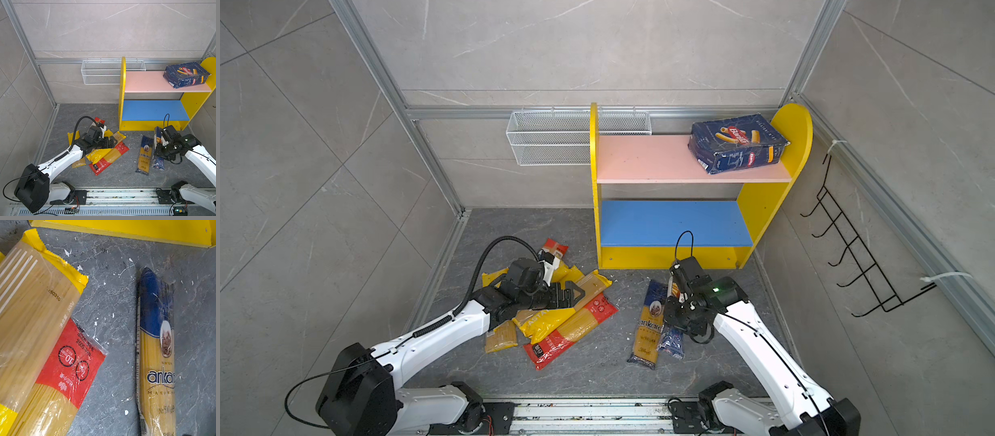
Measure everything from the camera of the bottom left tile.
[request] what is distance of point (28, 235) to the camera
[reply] That's 8.1 in.
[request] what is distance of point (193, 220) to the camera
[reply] That's 19.7 in.
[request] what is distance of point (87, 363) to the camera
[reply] That's 9.0 in.
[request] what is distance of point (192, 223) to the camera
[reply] That's 19.6 in.
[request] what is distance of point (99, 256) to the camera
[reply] That's 11.8 in.
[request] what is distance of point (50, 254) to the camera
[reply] That's 8.3 in.
